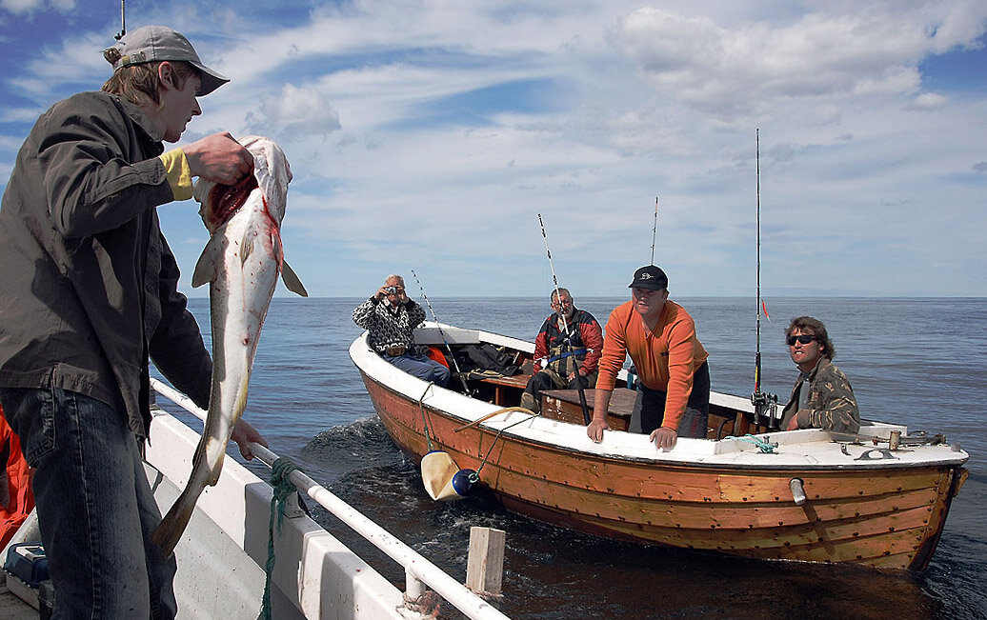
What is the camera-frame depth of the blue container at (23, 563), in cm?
289.5
